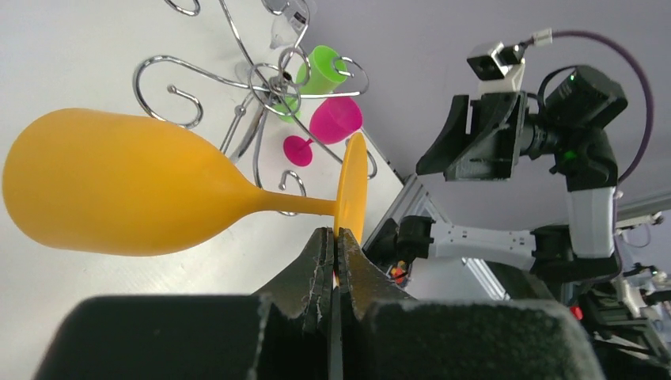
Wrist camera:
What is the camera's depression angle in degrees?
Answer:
~45 deg
